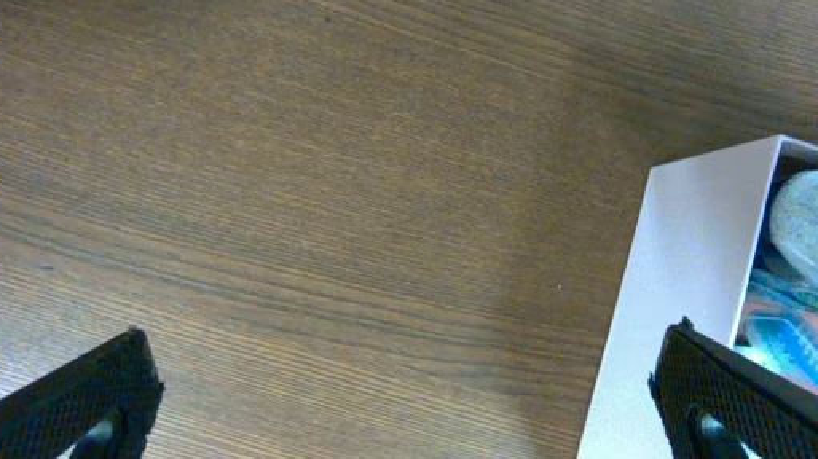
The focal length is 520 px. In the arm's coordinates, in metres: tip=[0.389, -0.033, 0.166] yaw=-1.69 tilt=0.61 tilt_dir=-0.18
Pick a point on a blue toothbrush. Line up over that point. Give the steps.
Blue toothbrush: at (798, 354)
Where the gripper would land: (392, 290)
Error right in the image ≈ 0.179 m
Error up in the image ≈ -0.023 m
Image right, in the arm's axes = (cos(yaw), sin(yaw)) = (cos(-1.69), sin(-1.69)) = (-0.119, -0.993)
Image up, in the arm's axes = (-sin(yaw), cos(yaw)) = (0.993, -0.119)
Move = error right × image right + error up × image up = 0.179 × (-0.119, -0.993) + (-0.023) × (0.993, -0.119) = (-0.044, -0.175) m
New position = tip + move = (0.389, -0.033) + (-0.044, -0.175) = (0.345, -0.208) m
Length of the move = √((-0.044)² + (-0.175)²) = 0.180 m
Lined up to begin with (within 0.02 m)? 0.180 ≥ 0.02, so no
